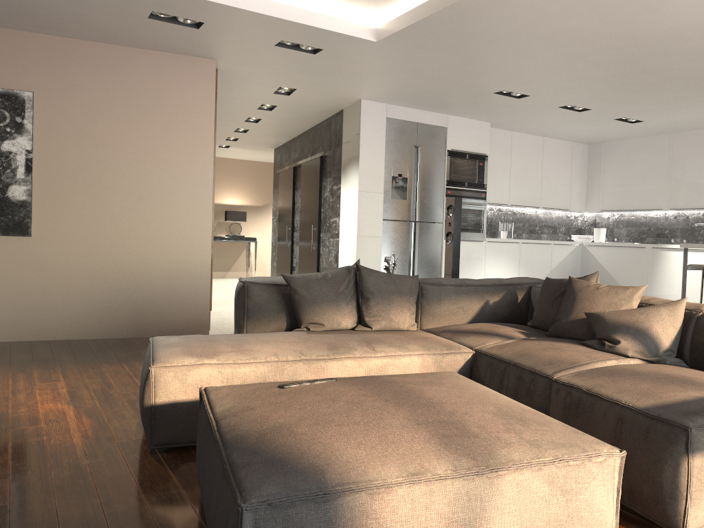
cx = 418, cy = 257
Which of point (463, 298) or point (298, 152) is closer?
point (463, 298)

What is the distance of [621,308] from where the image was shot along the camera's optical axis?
316cm

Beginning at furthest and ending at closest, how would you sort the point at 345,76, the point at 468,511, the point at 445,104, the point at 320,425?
the point at 445,104 > the point at 345,76 > the point at 320,425 > the point at 468,511

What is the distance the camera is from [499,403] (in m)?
1.98

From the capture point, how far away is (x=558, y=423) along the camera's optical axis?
1863 mm

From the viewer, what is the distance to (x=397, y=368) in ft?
9.69

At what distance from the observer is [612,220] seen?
9288 millimetres

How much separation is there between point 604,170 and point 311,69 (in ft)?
16.7

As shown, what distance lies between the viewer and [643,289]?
318 centimetres

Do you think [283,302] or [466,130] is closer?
[283,302]

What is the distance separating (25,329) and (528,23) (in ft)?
15.2

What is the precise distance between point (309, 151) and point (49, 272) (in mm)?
4379

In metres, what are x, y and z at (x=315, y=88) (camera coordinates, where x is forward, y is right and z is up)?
(6.38, -1.08, 1.79)

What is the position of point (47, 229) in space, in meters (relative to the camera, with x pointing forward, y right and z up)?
(4.98, -3.06, 0.23)

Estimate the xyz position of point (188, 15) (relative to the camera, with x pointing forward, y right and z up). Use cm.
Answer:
(436, -166, 175)

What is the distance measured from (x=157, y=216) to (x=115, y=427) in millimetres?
2835

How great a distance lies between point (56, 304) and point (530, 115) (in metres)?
5.36

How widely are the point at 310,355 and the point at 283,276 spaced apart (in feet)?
2.26

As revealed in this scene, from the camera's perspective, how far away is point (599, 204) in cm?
910

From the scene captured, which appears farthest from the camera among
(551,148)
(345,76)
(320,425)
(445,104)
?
(551,148)

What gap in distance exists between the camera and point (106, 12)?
14.3ft

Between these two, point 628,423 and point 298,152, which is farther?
point 298,152

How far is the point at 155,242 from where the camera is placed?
5317mm
